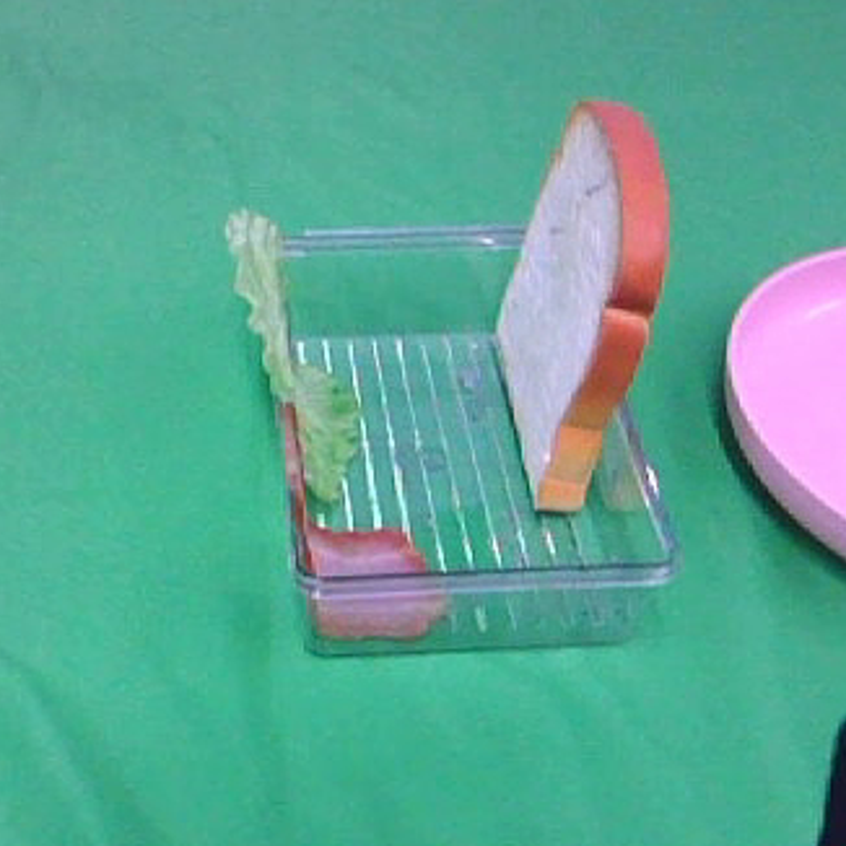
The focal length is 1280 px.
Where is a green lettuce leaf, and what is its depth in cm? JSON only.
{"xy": [325, 408], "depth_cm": 54.1}
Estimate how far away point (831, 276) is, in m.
0.585
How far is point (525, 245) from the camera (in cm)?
53.7
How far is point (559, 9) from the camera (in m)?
0.797
